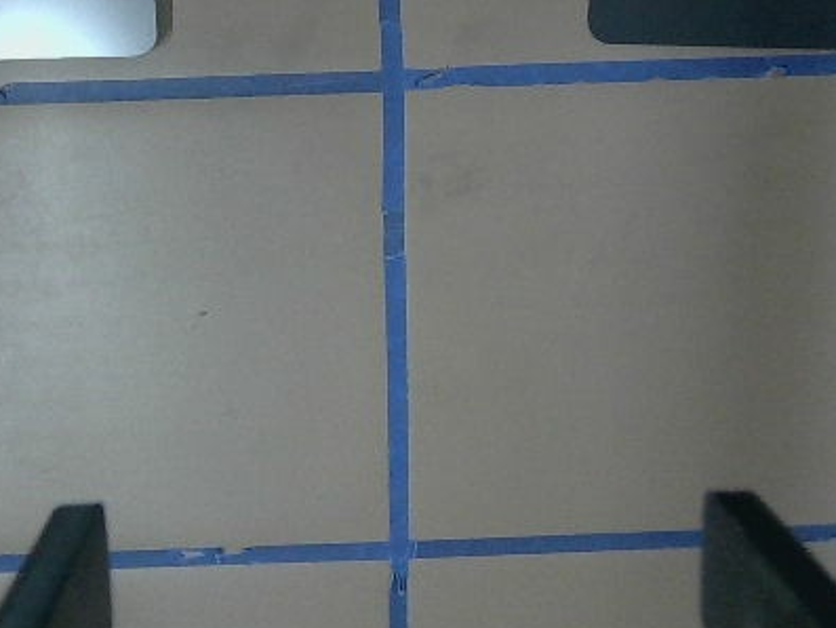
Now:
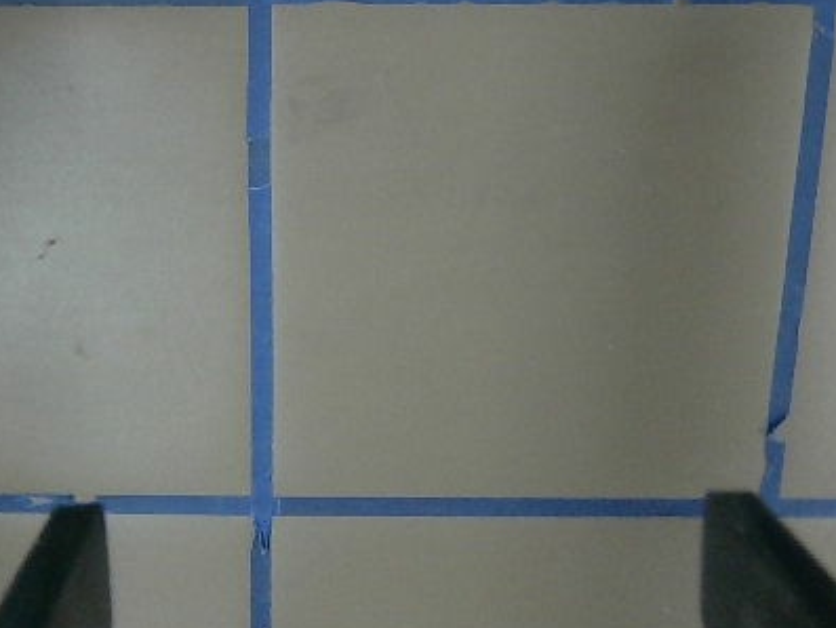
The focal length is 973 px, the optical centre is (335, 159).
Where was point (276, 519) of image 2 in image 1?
[412, 562]
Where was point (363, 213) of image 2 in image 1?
[489, 276]
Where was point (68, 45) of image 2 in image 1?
[219, 133]
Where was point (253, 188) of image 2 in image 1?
[388, 257]
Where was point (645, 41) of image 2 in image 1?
[742, 110]
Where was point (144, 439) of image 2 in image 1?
[288, 492]
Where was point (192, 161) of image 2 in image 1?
[332, 234]
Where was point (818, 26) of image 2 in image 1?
out of view
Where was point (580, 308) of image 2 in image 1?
[688, 354]
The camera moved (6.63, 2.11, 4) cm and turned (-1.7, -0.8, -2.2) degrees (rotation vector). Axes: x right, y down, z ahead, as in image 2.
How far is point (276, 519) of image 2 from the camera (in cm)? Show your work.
Same point in image 1: (412, 562)
Lens distortion: small
Corrected for the turn = (412, 562) rotated by (1.7, 0.8, 2.2) degrees = (410, 532)
Disparity in x = 410 − 276 = 134 px
Pixels from centre = 410 − 335 = 75 px
Depth = (focal length × move right − pixels from centre × move ahead) ÷ disparity = (973 × 6.63 − 75 × 4) ÷ 134 = (6450.99 − 300) ÷ 134 = 6150.99 ÷ 134 = 45.9 cm
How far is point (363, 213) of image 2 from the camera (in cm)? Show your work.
Same point in image 1: (489, 276)
Lens distortion: small
Corrected for the turn = (489, 276) rotated by (1.7, 0.8, 2.2) degrees = (498, 253)
Disparity in x = 498 − 363 = 135 px
Pixels from centre = 498 − 335 = 163 px
Depth = (focal length × move right − pixels from centre × move ahead) ÷ disparity = (973 × 6.63 − 163 × 4) ÷ 135 = (6450.99 − 652) ÷ 135 = 5798.99 ÷ 135 = 43.0 cm
